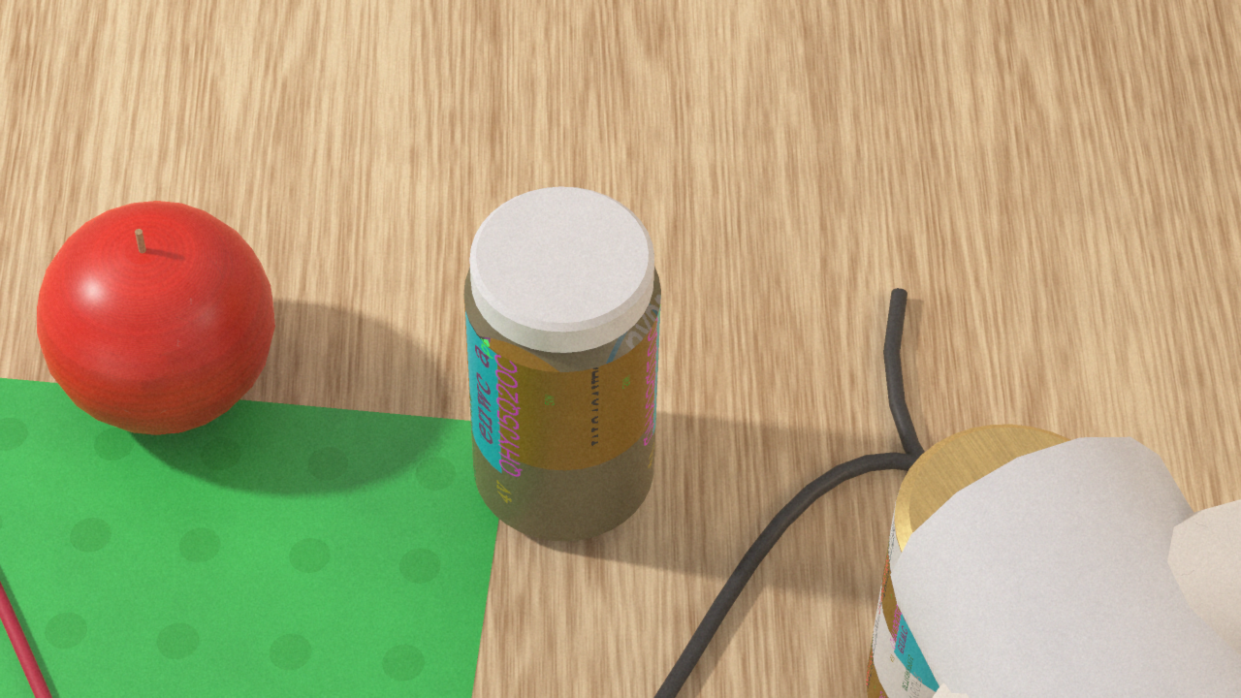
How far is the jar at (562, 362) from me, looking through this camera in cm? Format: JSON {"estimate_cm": 85.8}
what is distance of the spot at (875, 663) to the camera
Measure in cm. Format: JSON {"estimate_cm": 88.5}
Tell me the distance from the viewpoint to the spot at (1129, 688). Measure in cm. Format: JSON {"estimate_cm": 55.4}
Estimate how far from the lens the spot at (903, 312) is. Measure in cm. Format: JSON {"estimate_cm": 100.1}
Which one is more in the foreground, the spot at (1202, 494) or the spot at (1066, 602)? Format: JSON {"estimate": "spot at (1066, 602)"}
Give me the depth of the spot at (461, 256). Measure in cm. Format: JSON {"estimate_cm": 102.1}
